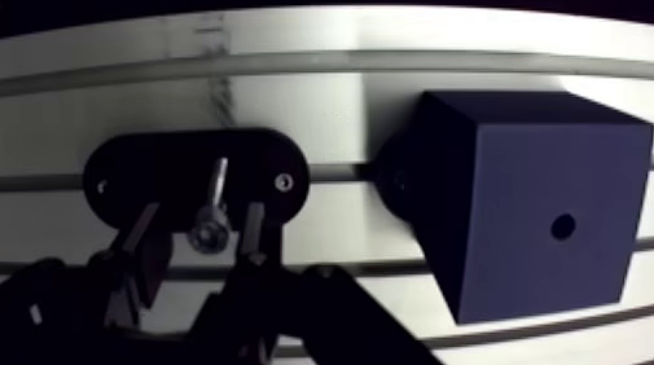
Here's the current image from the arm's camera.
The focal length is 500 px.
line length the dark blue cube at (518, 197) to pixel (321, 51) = 10.4 cm
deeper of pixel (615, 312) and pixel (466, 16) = Pixel (615, 312)
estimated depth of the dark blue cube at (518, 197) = 15.7 cm
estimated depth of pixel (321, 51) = 20.9 cm
